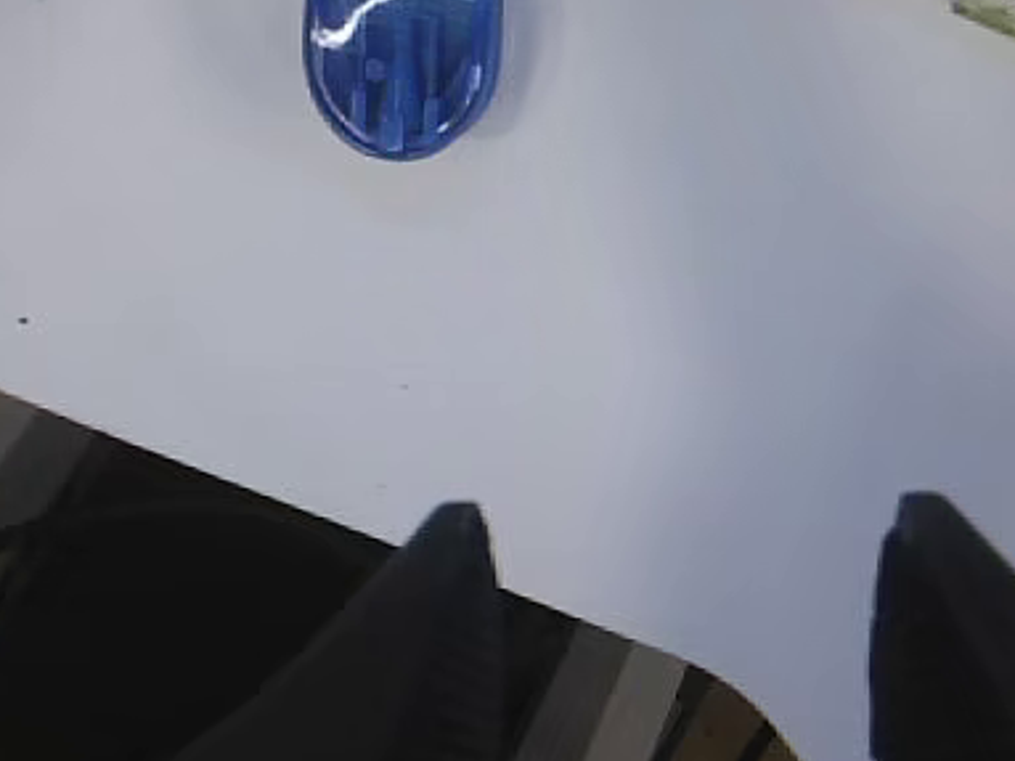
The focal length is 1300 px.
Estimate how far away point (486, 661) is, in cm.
11.2
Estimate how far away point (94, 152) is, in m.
0.279
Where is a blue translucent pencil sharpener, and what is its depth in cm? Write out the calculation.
Location: (404, 19)
Edges: (303, 51), (499, 51)
Size in the image = 499 - 303 = 196 px
Physical size ≈ 3.8 cm
Distance = focal length × physical size / size in the image = 1300 × 3.8 / 196 = 25.2 cm
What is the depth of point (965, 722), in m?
0.089
